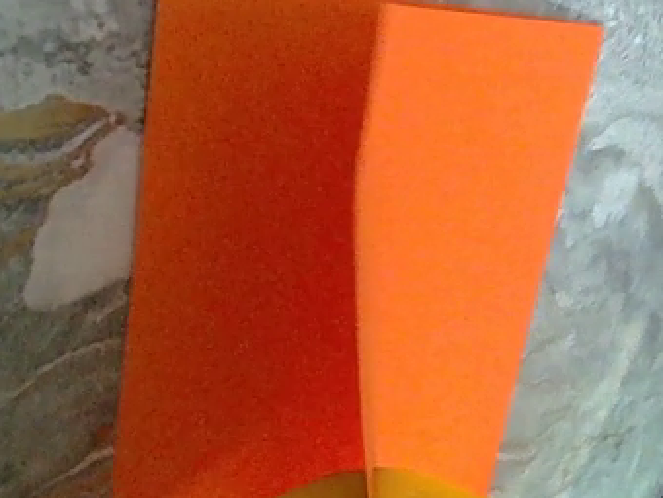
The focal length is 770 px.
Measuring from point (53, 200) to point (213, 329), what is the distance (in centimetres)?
2.1

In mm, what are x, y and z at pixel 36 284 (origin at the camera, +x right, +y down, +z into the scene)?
(-27, 3, 72)

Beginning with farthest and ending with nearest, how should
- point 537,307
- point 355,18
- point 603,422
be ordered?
point 603,422
point 537,307
point 355,18

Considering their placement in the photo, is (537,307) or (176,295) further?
(537,307)

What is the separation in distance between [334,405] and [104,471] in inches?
1.06

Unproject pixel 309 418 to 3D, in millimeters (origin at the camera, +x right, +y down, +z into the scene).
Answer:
(-2, 19, 87)

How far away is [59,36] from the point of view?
0.064 m

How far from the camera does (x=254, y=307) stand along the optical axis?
0.080m

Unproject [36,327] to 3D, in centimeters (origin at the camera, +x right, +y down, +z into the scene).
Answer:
(-2.8, 0.7, 7.3)

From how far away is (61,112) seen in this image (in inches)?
2.64

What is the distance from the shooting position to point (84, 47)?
66mm

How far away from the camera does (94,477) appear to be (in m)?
0.086

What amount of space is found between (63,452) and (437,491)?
4.0cm

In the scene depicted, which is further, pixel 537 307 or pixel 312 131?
pixel 537 307

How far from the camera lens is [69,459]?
0.083 meters

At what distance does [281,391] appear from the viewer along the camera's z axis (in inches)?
3.34

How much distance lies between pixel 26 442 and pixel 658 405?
0.275 metres

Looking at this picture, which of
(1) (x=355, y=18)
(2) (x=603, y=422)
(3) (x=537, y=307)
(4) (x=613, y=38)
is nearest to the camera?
(1) (x=355, y=18)

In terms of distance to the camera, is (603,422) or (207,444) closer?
(207,444)

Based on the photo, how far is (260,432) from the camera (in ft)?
0.285

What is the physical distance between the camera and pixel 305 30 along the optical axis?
2.74 inches
